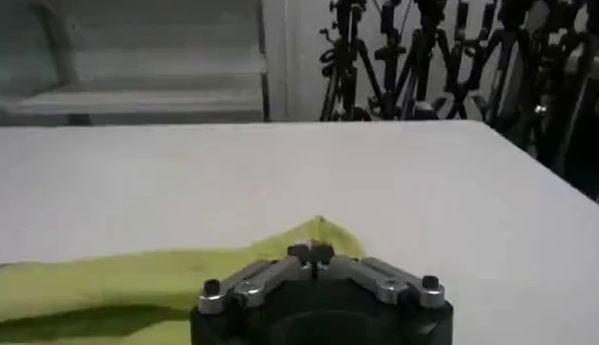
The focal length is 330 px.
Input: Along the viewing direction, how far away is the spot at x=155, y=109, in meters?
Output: 1.064 m.
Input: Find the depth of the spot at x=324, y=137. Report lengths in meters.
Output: 0.557 m.
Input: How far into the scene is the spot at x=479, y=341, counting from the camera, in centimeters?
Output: 21.2 cm.
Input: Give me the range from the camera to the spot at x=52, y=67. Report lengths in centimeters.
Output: 134.7 cm.
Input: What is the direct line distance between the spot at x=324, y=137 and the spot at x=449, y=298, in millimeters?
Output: 354 mm.
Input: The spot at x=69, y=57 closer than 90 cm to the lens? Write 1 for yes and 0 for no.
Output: 0
